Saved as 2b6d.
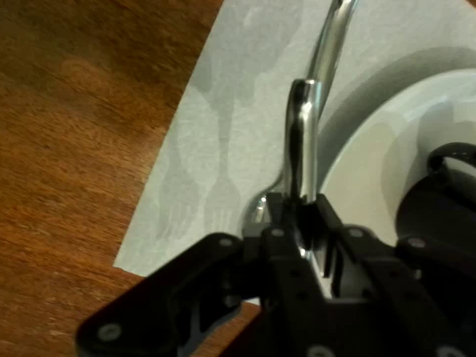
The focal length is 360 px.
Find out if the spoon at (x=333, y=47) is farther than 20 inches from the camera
Nope
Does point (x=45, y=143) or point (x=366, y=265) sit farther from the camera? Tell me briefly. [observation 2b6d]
Point (x=45, y=143) is the more distant one.
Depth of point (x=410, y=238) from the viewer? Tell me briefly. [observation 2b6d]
The depth is 4.9 inches.
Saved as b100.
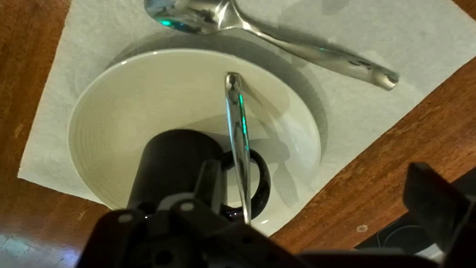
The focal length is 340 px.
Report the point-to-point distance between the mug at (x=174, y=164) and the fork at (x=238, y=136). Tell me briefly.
approx 2.4 inches
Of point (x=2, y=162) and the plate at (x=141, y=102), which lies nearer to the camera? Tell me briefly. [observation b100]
Going with the plate at (x=141, y=102).
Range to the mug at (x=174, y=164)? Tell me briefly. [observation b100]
The camera is 11.0 inches from the mug at (x=174, y=164).
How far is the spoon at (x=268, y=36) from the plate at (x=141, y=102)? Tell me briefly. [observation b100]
Approximately 4.6 inches.
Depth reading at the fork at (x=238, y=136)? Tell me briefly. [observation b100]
10.2 inches, roughly.
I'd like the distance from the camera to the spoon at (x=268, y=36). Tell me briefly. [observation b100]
10.0 inches from the camera.
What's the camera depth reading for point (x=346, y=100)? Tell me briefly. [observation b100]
I'd estimate 11.7 inches.
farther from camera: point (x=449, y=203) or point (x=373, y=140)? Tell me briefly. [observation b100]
point (x=373, y=140)
